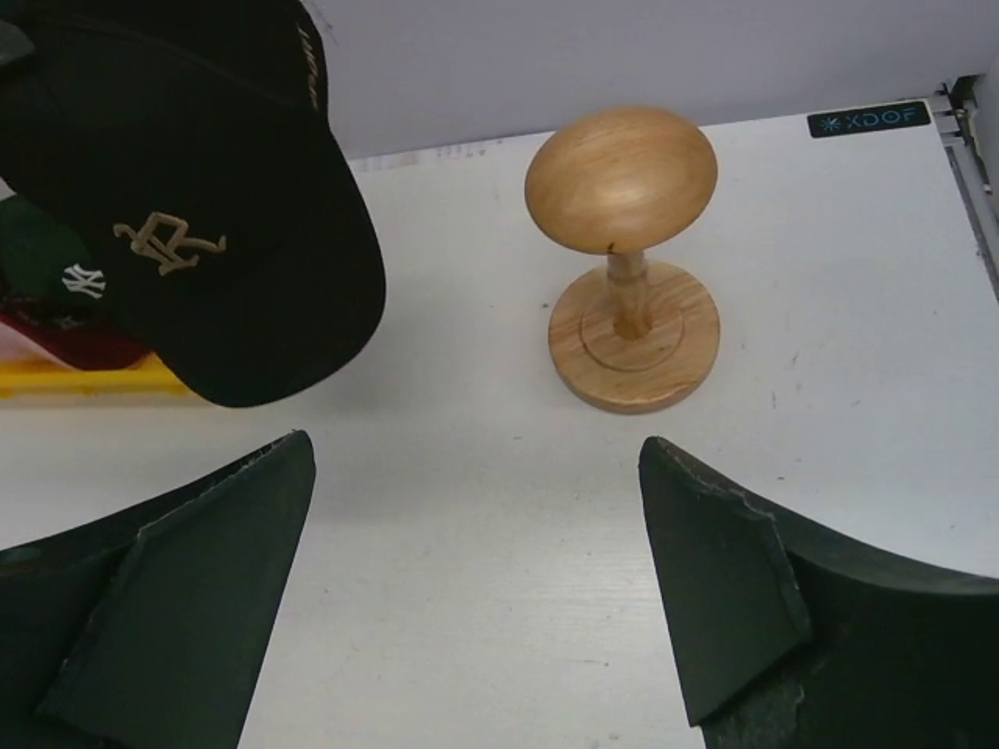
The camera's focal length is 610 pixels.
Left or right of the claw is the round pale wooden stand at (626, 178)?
right
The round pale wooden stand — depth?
~361 mm
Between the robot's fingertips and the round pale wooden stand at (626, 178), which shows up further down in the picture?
the robot's fingertips
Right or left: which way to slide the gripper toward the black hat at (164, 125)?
left
